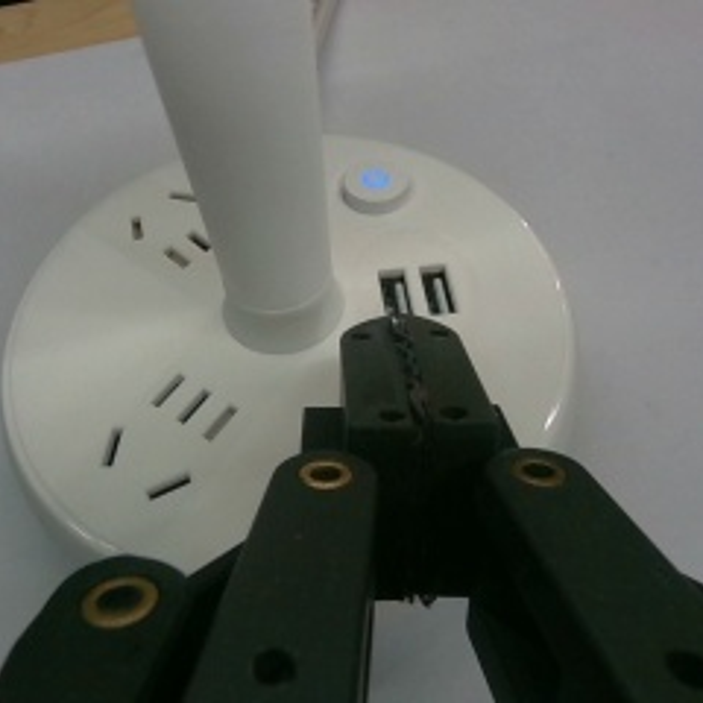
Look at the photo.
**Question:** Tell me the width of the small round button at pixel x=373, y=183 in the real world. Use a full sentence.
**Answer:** The physical width of the small round button at pixel x=373, y=183 comes out to 1.5 centimeters.

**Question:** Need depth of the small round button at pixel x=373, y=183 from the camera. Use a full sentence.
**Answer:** In camera coordinates, the small round button at pixel x=373, y=183 has a depth of 14.5 centimeters.

